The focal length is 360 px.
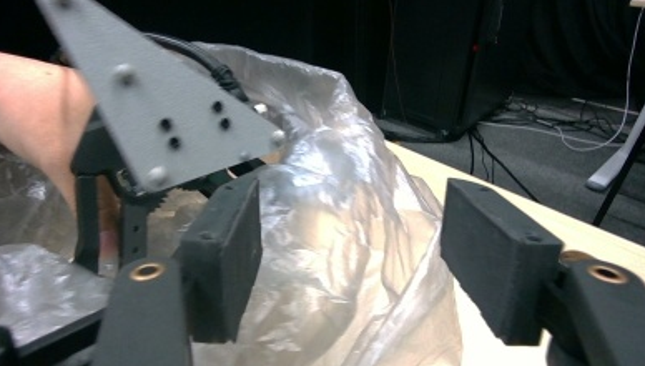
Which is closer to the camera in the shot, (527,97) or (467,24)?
(467,24)

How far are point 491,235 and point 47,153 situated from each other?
0.199 metres

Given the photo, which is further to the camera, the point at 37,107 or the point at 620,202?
the point at 620,202

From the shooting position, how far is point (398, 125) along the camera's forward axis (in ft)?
6.543

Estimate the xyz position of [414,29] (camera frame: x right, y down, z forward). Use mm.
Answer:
(421, -701, 1636)

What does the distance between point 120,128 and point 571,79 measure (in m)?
2.479

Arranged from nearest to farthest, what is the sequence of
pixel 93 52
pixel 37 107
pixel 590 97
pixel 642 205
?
pixel 93 52, pixel 37 107, pixel 642 205, pixel 590 97

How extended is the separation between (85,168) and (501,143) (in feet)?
6.742

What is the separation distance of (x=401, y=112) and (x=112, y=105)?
1.917 metres

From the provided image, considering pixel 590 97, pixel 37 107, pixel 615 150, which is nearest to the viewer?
pixel 37 107

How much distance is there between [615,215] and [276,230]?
172.0cm

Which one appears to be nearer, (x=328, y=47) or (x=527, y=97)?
(x=328, y=47)

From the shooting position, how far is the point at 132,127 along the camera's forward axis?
0.416 ft

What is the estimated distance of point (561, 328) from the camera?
2.63 inches

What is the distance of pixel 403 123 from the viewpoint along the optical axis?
1990 millimetres

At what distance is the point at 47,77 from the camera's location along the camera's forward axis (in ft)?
0.626

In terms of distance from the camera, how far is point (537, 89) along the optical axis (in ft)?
7.089

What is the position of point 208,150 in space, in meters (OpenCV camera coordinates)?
(-0.045, -0.013, 0.144)

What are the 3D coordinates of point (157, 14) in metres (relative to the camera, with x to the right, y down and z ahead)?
(-0.588, -0.601, 1.267)

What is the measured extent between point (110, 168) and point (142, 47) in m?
0.063

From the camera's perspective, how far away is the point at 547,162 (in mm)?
1752

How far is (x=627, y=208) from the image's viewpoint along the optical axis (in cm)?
146.2

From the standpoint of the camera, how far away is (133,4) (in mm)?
1202
